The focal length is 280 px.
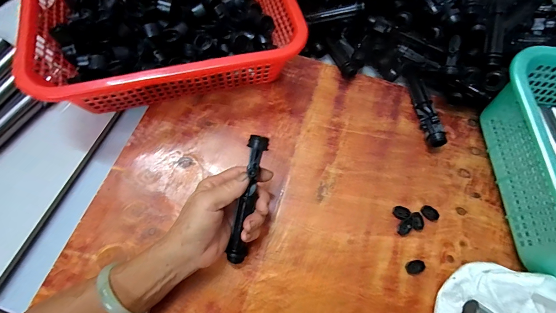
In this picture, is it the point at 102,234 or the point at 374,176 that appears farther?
the point at 374,176

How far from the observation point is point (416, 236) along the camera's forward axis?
0.355m

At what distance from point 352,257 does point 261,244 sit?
0.112m

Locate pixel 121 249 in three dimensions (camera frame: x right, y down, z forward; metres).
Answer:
(-0.183, 0.109, 0.327)

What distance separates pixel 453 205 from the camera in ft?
1.223

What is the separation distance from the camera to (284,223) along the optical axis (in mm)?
352

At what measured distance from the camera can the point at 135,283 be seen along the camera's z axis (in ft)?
0.879

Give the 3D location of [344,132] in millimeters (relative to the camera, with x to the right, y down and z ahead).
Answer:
(97, -34, 406)

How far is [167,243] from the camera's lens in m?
0.274

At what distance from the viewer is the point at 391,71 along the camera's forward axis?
0.443 meters

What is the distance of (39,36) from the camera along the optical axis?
0.341 meters

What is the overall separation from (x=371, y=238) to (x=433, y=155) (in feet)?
0.516

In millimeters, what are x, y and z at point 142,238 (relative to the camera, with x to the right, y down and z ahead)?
(-162, 98, 335)

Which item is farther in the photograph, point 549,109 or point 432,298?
point 549,109

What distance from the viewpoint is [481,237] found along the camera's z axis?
360mm

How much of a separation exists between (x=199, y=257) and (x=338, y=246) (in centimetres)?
16.6

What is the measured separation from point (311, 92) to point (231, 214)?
0.737 feet

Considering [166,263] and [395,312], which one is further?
[395,312]

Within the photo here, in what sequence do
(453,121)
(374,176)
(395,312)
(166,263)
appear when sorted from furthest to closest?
1. (453,121)
2. (374,176)
3. (395,312)
4. (166,263)

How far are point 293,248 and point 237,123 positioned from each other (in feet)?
0.615

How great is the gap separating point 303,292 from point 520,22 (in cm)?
48.3

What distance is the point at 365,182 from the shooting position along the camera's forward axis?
37.8 centimetres

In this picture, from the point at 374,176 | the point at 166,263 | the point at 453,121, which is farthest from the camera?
the point at 453,121
